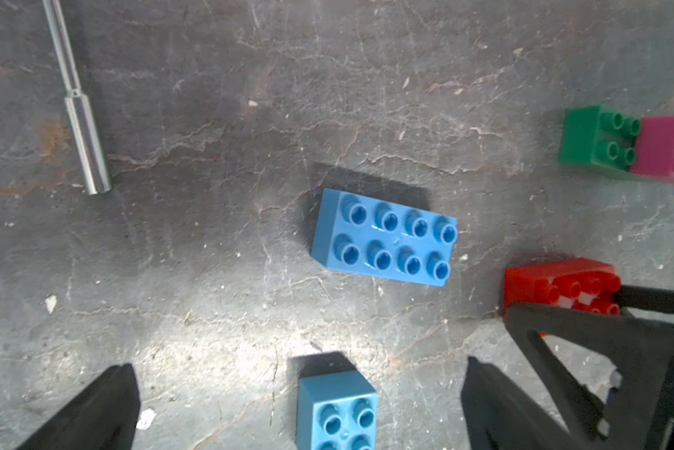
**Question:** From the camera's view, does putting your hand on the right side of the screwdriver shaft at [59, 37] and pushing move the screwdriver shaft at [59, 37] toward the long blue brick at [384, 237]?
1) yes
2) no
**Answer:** 2

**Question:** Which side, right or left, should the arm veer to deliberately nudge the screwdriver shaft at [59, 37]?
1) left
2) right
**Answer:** 1

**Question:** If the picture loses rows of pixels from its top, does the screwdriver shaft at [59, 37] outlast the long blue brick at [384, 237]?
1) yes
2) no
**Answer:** 2

